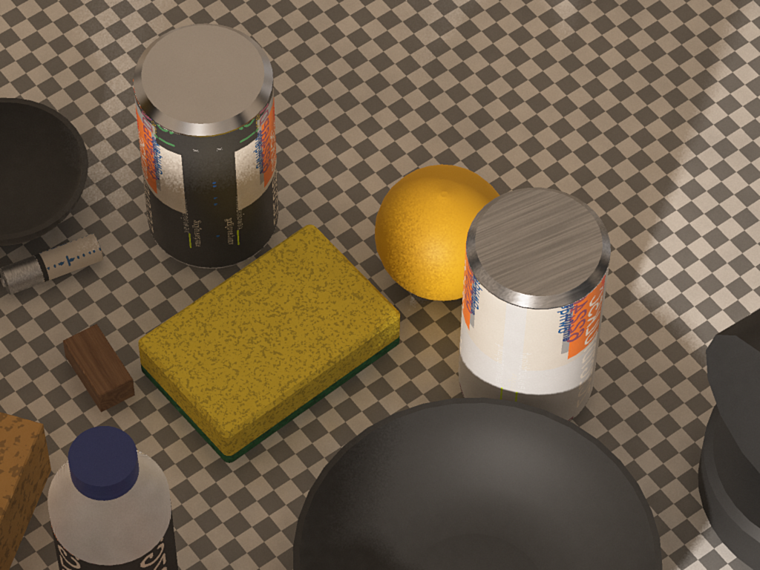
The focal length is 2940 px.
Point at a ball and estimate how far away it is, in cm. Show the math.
Location: (430, 228)
Edges: (407, 289), (453, 165)
Span in pixels = √((453 − 407)² + (289 − 165)²) = 132 px
Physical span ≈ 6.4 cm
Distance = focal length × physical span / span in pixels = 2940 × 6.4 / 132 = 142.5 cm
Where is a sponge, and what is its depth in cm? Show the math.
Location: (269, 342)
Edges: (176, 407), (362, 275)
Span in pixels = √((362 − 176)² + (407 − 275)²) = 228 px
Physical span ≈ 11.2 cm
Distance = focal length × physical span / span in pixels = 2940 × 11.2 / 228 = 144.4 cm
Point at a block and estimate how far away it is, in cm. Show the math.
Location: (99, 367)
Edges: (77, 334), (121, 402)
Span in pixels = √((121 − 77)² + (402 − 334)²) = 81 px
Physical span ≈ 4.0 cm
Distance = focal length × physical span / span in pixels = 2940 × 4.0 / 81 = 145.2 cm
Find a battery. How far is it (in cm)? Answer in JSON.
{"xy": [51, 263], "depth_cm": 145.8}
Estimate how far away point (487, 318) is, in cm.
134.6
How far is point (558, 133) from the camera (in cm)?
152.0
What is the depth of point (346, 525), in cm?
137.4
